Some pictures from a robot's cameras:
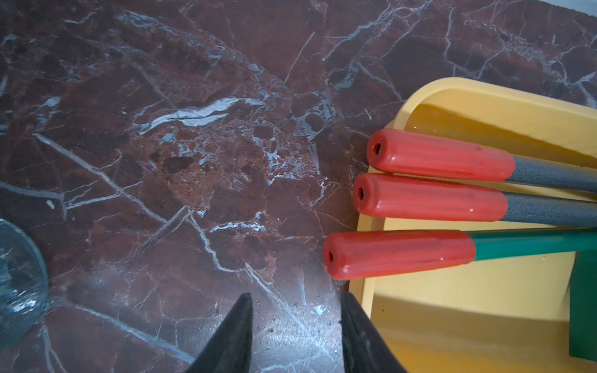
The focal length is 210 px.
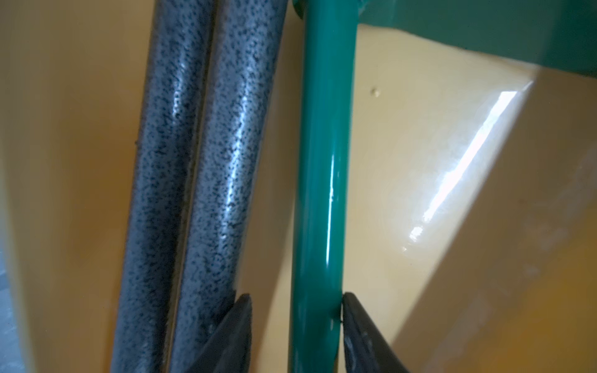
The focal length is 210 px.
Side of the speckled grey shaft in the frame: left.
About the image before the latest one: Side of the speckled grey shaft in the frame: right.
